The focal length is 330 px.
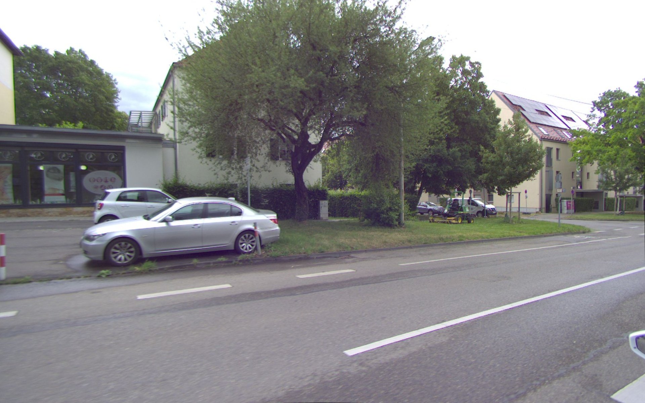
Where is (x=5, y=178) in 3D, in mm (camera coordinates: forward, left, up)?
(15304, 14801, 1124)

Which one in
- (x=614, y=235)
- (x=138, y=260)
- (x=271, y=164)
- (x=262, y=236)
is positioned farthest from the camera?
(x=271, y=164)

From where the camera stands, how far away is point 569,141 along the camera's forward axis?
127 ft

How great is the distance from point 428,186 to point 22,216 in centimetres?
2750

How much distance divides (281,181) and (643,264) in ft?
53.8

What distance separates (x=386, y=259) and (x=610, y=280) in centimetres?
460

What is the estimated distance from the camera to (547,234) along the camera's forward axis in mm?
15754

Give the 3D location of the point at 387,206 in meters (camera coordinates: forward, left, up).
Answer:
(15.65, -2.94, -0.10)

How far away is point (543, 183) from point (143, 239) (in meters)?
46.0

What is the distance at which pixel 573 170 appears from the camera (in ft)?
149

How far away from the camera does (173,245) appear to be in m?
8.02

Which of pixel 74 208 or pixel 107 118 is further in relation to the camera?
pixel 107 118

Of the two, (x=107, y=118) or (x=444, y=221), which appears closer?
(x=444, y=221)

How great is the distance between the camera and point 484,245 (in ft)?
38.1

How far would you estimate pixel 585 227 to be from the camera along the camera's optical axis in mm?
19328

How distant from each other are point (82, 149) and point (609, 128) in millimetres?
48018

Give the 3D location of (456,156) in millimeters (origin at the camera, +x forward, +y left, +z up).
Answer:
(23819, -9478, 3286)

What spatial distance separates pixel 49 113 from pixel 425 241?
36.6 m

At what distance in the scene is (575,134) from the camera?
41561 millimetres

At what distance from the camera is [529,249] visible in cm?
1088

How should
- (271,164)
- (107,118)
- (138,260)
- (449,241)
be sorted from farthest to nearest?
(107,118) > (271,164) > (449,241) > (138,260)

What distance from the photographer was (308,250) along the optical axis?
30.8 ft

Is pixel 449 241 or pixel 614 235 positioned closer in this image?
pixel 449 241
